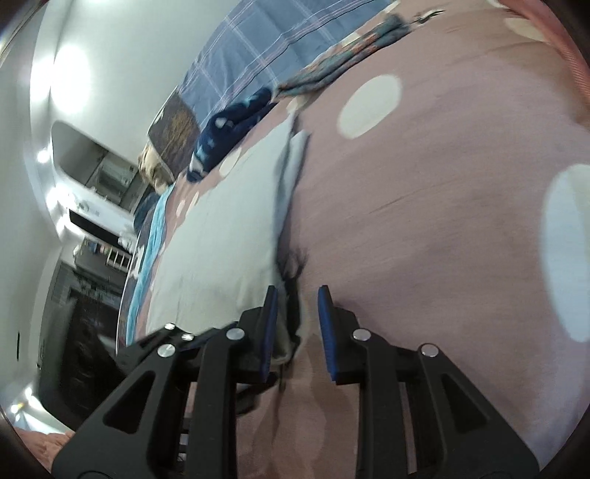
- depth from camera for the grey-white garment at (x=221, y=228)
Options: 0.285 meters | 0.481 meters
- 0.285 meters
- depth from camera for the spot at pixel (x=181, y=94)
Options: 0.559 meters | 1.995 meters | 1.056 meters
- 1.056 meters
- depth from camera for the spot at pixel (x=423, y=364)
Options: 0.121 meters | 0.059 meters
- 0.059 meters
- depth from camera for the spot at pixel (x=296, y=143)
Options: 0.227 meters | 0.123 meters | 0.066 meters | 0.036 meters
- 0.227 meters
